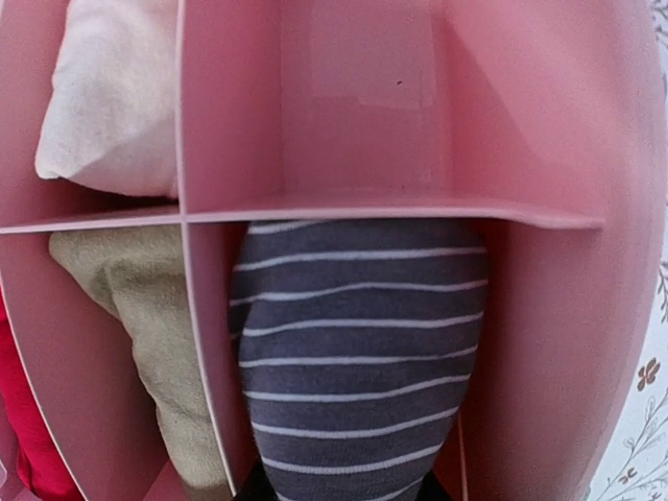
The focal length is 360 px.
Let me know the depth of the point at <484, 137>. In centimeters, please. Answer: 8.4 cm
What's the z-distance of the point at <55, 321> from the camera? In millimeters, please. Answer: 76 mm
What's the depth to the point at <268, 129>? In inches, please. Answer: 3.9 in
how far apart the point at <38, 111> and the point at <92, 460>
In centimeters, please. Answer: 10.4 cm
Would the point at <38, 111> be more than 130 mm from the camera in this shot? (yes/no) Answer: No
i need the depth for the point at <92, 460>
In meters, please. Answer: 0.080 m
